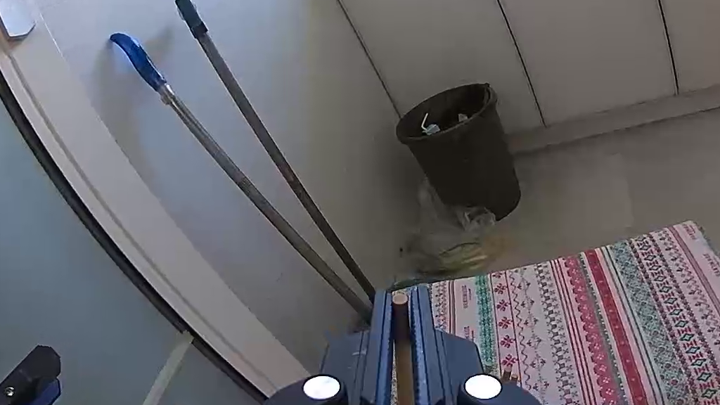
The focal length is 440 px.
Relative to the camera, the dark waste bin sits at a depth of 97 centimetres.
The dark waste bin is approximately 21 centimetres in width.
In this image, the depth of the cloth is roughly 40 centimetres.
